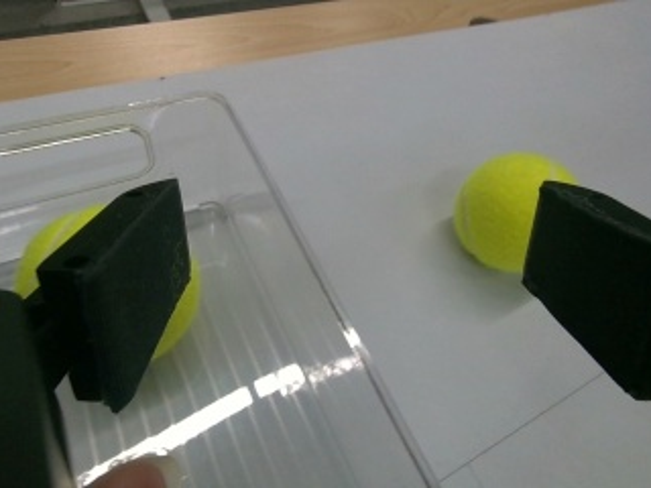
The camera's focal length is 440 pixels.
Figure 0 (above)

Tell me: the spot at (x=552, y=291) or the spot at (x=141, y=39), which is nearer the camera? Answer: The spot at (x=552, y=291), it seems.
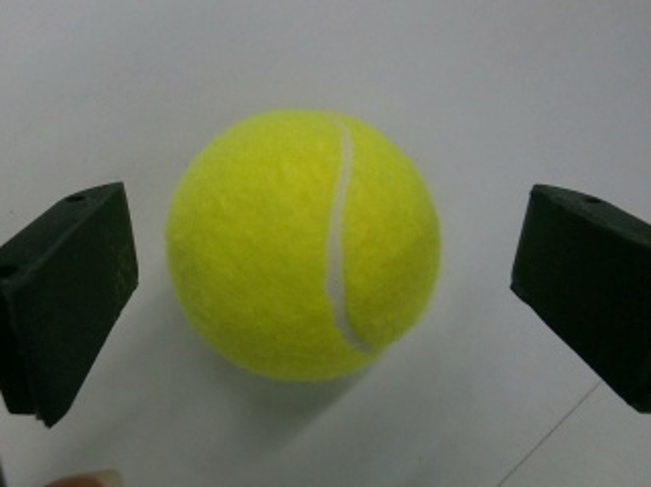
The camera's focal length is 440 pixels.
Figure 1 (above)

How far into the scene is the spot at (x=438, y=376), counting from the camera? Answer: Close to 5.6 inches.
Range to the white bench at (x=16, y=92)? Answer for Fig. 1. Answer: Looks like 5.5 inches.
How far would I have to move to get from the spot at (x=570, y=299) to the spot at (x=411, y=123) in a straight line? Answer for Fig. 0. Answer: Around 10.2 inches, point to point.
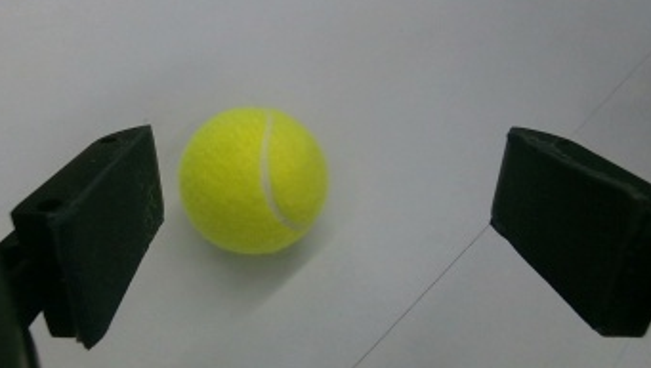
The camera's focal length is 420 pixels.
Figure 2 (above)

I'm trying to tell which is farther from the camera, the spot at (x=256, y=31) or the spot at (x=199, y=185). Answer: It would be the spot at (x=256, y=31).
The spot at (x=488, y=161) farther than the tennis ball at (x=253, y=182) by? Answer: The spot at (x=488, y=161) sits 4.2 inches further back.
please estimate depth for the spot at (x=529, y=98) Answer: Roughly 11.9 inches from the viewpoint.
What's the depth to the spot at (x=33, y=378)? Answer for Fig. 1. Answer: That's 2.5 inches.
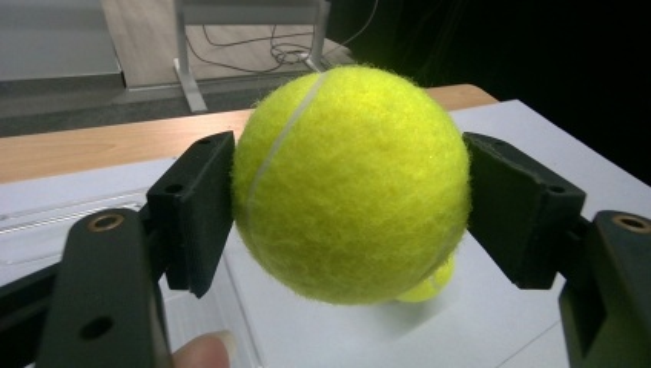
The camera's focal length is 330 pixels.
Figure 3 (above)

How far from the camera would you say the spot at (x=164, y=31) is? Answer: 82.7 inches from the camera.
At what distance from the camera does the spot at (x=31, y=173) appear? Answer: Somewhere near 12.7 inches.
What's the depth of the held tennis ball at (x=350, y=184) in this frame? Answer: Close to 3.1 inches.
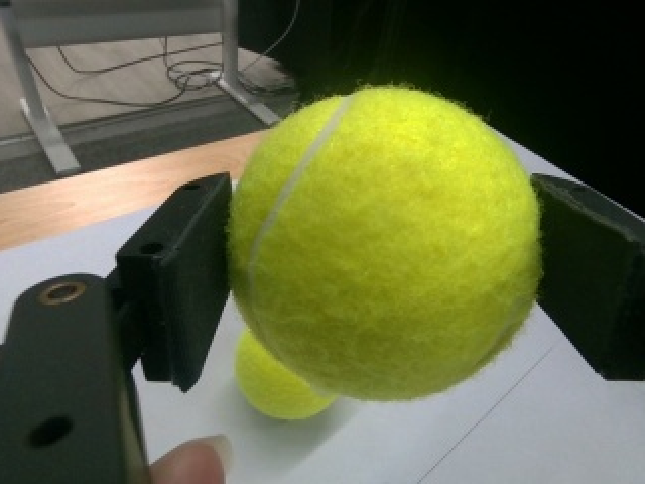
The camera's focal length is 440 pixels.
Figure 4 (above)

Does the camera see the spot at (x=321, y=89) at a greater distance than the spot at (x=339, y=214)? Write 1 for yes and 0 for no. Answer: 1
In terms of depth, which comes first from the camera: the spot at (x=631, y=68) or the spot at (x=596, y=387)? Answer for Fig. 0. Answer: It looks like the spot at (x=596, y=387) is nearer.
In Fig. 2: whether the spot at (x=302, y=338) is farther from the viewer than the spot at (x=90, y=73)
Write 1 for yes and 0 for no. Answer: 0
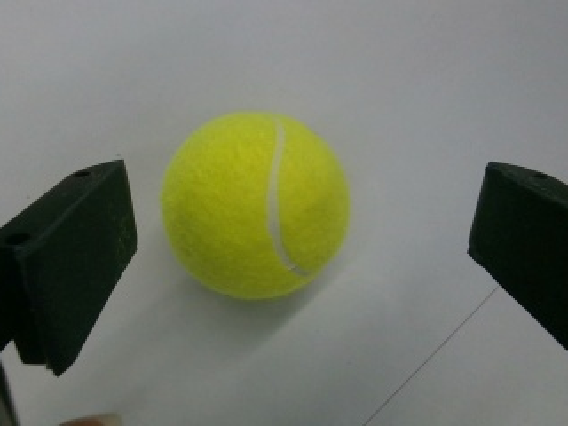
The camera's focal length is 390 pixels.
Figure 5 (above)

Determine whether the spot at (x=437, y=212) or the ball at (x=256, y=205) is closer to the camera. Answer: That would be the ball at (x=256, y=205).
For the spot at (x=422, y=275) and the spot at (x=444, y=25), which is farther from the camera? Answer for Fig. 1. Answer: It would be the spot at (x=444, y=25).
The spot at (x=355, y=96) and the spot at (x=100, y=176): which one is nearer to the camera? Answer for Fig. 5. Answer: The spot at (x=100, y=176) is closer.
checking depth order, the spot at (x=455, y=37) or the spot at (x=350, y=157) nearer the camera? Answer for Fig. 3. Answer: I'd say the spot at (x=350, y=157).
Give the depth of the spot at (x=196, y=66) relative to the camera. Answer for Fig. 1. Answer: I'd estimate 6.1 inches.
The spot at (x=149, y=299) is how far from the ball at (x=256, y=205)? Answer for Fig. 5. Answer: 2.9 inches
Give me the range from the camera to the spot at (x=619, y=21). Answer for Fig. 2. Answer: Approximately 14.6 inches.
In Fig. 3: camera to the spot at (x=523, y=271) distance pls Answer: It's 3.3 inches away.
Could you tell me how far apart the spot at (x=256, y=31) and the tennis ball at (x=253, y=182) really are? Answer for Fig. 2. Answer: The distance is about 6.1 inches.
